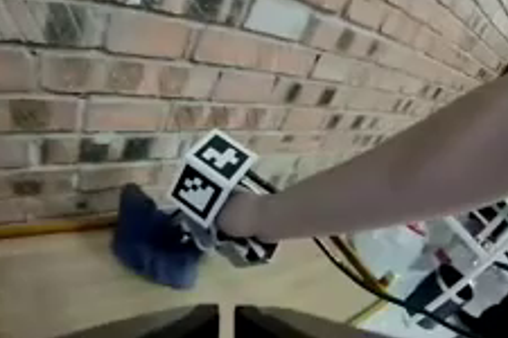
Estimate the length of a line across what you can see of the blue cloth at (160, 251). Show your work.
Physical size ≈ 14.2 cm
Endpoints: (117, 213), (194, 280)
Size in the image = √((194 - 117)² + (280 - 213)²) = 102 px
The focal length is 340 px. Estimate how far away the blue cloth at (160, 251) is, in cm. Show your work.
Depth = focal length × physical size / size in the image = 340 × 14.2 / 102 = 47.3 cm
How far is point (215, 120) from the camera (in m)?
0.558
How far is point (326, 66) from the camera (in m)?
0.602
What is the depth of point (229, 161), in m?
0.384
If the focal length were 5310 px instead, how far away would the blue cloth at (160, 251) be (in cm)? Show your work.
Depth = focal length × physical size / size in the image = 5310 × 14.2 / 102 = 739.2 cm
